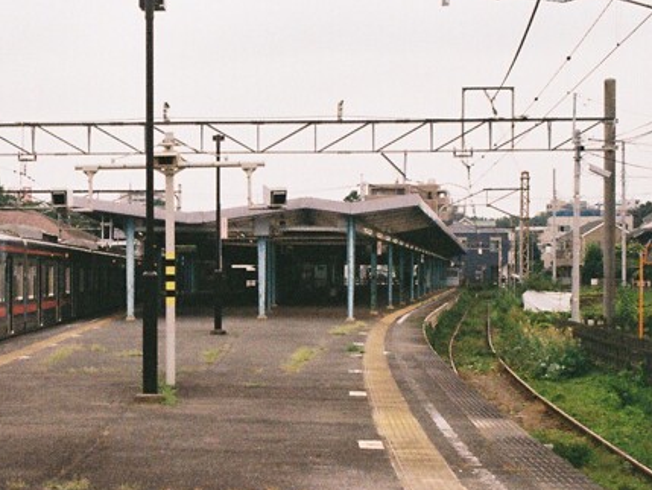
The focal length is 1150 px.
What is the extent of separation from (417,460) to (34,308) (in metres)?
20.4

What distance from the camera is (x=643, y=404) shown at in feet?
61.5

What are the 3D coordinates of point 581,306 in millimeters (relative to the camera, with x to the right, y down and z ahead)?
(12002, 3007, 57425)

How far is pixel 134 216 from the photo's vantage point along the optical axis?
117 feet

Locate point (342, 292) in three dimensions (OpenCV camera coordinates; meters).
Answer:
(0.74, 2.30, 55.56)

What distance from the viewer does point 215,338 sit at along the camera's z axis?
1110 inches

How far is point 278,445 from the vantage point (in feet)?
38.7

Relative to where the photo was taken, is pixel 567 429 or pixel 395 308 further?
pixel 395 308

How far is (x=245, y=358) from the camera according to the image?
75.0 feet

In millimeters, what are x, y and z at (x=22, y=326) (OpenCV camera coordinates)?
(-7573, 2024, 28019)

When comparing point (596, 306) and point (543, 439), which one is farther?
point (596, 306)

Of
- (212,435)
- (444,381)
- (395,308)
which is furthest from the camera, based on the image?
(395,308)

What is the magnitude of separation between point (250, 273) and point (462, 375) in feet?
92.8

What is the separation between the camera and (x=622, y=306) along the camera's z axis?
48535 millimetres

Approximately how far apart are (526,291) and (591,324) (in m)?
37.0

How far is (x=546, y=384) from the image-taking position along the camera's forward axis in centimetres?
2371

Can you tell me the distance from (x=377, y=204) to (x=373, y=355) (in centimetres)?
1213

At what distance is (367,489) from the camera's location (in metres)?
9.60

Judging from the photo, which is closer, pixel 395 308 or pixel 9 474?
pixel 9 474

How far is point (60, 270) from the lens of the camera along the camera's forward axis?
34.0m

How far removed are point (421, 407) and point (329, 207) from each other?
2030cm

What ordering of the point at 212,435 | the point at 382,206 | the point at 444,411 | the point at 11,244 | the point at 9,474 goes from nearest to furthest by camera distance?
the point at 9,474
the point at 212,435
the point at 444,411
the point at 11,244
the point at 382,206

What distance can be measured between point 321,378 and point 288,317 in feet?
66.5
